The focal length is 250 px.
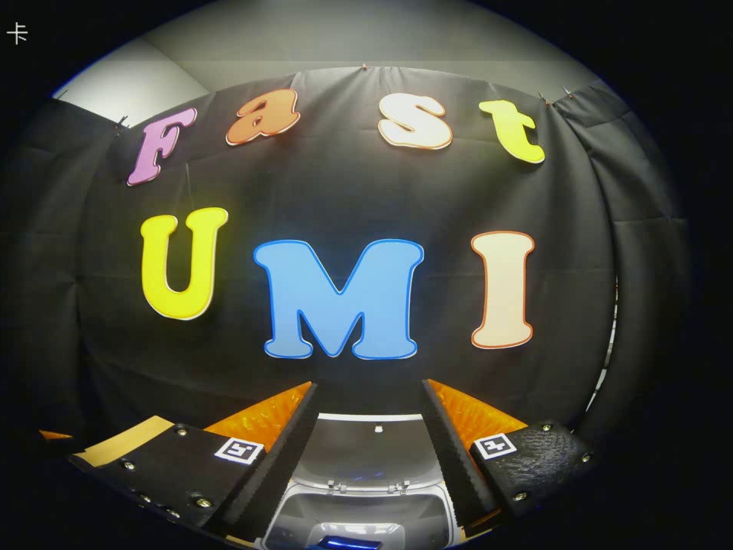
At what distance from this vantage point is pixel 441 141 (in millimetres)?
487

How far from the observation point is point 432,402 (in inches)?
4.39

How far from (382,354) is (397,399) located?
0.433 ft

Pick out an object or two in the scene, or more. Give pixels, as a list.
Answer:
- bin (313, 519)

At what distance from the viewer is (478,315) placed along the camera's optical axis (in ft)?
1.576

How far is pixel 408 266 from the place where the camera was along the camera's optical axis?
48.1 centimetres

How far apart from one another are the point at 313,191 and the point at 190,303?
0.396 meters

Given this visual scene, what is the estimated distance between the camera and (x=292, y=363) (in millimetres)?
476

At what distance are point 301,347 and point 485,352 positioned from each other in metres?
0.405

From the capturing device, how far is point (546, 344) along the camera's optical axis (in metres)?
0.468

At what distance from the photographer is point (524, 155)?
0.475 m

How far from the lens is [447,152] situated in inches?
19.13

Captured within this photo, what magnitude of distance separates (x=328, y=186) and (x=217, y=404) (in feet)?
2.127

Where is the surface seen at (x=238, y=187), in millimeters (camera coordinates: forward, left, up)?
(477, 295, 230)

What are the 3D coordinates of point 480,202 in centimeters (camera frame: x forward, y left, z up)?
(48.2, -25.3, 18.6)
